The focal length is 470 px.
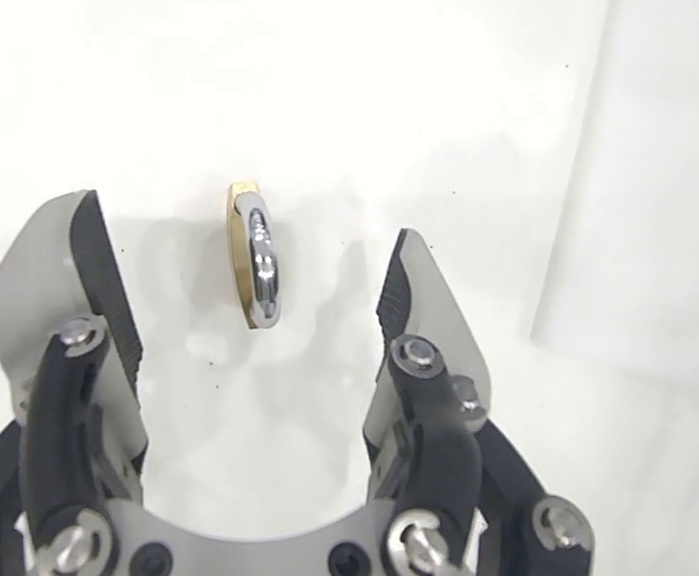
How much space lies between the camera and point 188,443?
174mm

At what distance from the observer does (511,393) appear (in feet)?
0.683

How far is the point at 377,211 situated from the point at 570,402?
0.116 meters

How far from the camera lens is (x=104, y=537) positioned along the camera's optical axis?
59 millimetres

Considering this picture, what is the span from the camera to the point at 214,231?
0.544 feet

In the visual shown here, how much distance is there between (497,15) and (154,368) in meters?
0.188

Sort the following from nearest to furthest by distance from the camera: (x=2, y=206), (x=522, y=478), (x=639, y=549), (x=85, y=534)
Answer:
1. (x=85, y=534)
2. (x=522, y=478)
3. (x=2, y=206)
4. (x=639, y=549)

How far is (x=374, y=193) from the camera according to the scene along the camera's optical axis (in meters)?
0.181

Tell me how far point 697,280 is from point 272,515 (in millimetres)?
203

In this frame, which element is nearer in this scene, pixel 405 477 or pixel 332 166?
pixel 405 477

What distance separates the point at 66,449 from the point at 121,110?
0.126 metres

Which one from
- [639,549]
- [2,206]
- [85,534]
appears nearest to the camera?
[85,534]

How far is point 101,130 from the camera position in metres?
0.150

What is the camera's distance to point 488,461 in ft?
0.306

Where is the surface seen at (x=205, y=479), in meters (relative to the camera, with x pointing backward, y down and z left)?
(-0.178, 0.073, 0.054)

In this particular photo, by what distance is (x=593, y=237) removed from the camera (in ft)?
0.679

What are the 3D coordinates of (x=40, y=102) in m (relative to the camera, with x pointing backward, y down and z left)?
(-0.142, -0.064, 0.107)

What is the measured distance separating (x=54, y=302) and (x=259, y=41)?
0.121 metres

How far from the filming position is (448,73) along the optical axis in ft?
0.596

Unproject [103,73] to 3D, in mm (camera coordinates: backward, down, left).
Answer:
(-147, -76, 86)

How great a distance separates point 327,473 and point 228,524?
43 millimetres

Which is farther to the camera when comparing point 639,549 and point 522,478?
point 639,549

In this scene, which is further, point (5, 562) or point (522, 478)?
point (522, 478)
